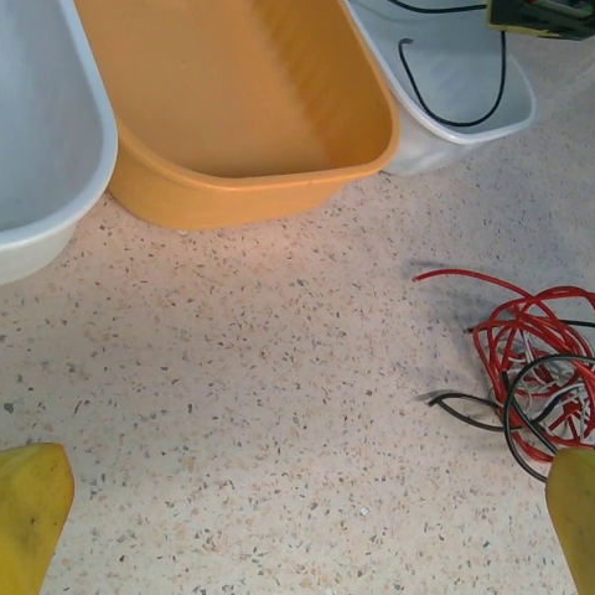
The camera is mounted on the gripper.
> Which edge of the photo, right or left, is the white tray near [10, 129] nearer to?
left
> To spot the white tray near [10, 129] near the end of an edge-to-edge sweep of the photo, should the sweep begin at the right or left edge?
right
